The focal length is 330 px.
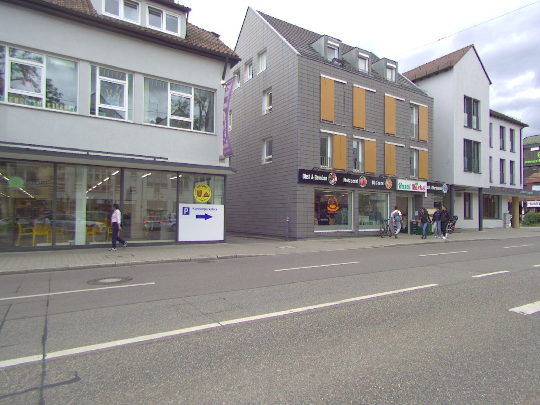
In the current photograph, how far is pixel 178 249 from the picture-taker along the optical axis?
11443 mm

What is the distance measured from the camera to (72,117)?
11344 millimetres

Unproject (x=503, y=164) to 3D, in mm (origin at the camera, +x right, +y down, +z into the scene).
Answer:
(23423, -3670, 34852)

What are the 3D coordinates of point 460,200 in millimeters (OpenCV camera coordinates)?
(16928, -112, 30507)

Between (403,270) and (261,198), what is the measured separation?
12057 millimetres

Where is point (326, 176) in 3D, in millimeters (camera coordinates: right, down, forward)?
(2949, -1338, 17698)

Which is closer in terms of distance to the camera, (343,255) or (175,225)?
(343,255)

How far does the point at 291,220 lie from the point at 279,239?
1429mm

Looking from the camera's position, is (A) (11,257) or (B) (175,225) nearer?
(A) (11,257)

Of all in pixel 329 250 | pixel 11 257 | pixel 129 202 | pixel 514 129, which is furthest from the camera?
pixel 514 129

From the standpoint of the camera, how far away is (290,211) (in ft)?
55.5

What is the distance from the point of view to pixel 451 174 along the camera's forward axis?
81.3 feet

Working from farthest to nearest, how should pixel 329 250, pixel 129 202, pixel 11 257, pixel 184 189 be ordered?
pixel 184 189 > pixel 129 202 > pixel 329 250 > pixel 11 257

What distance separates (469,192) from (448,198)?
811cm

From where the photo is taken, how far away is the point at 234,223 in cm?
2189

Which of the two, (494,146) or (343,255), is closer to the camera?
(343,255)

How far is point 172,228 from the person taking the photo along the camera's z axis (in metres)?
14.0

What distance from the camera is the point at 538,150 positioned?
2621 inches

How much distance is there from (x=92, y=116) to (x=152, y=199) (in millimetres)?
5987

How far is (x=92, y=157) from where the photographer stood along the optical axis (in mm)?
10886

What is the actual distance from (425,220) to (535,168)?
213 feet

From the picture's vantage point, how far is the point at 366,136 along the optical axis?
19488 mm

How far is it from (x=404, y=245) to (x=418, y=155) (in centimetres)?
1018
